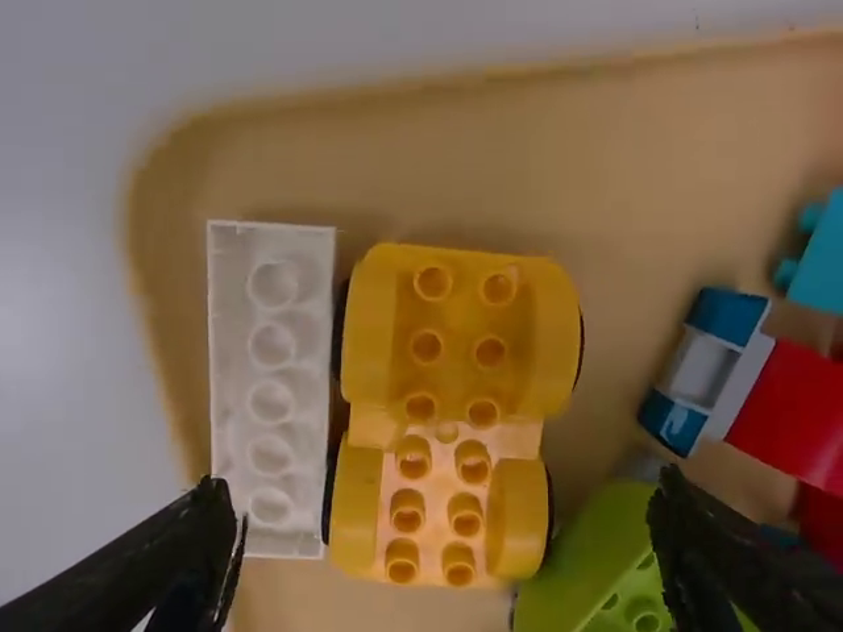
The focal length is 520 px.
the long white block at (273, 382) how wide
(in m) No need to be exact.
0.03 m
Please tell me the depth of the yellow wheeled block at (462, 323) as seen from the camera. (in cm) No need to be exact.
13 cm
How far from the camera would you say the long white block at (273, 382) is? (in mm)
138 mm
